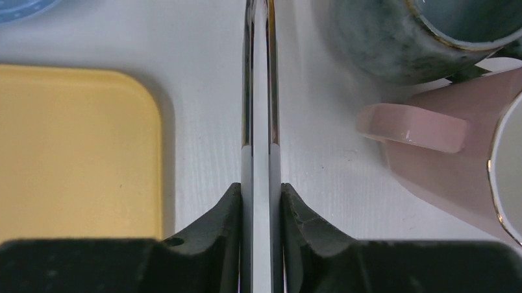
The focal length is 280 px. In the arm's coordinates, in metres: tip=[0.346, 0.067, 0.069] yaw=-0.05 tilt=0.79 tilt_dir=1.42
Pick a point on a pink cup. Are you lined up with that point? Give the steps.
Pink cup: at (459, 136)
Where the gripper would land if it went straight down: (254, 171)
Offset right in the picture ≈ 0.078 m
Offset up in the picture ≈ 0.029 m
Picture right, in the arm's axes = (cos(yaw), sin(yaw)) = (cos(-0.05), sin(-0.05)) = (0.999, -0.050)
Picture up, in the arm's axes = (-sin(yaw), cos(yaw)) = (0.050, 0.999)
Move = offset right * picture right + offset up * picture up = 0.078 * (0.999, -0.050) + 0.029 * (0.050, 0.999) = (0.079, 0.025) m
Target = tip + move = (0.346, 0.067) + (0.079, 0.025) = (0.425, 0.092) m
Distance to move = sqrt(0.079^2 + 0.025^2) = 0.083 m
Lined up (within 0.02 m)? 0.083 >= 0.02, so no
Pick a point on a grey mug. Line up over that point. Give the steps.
Grey mug: at (416, 41)
Where the gripper would land if it went straight down: (254, 171)
Offset right in the picture ≈ 0.069 m
Offset up in the picture ≈ 0.072 m
Picture right, in the arm's axes = (cos(yaw), sin(yaw)) = (cos(-0.05), sin(-0.05)) = (0.999, -0.050)
Picture up, in the arm's axes = (-sin(yaw), cos(yaw)) = (0.050, 0.999)
Move = offset right * picture right + offset up * picture up = 0.069 * (0.999, -0.050) + 0.072 * (0.050, 0.999) = (0.073, 0.068) m
Target = tip + move = (0.346, 0.067) + (0.073, 0.068) = (0.419, 0.135) m
Distance to move = sqrt(0.073^2 + 0.068^2) = 0.100 m
Already lined up (within 0.02 m)? 0.100 >= 0.02, so no
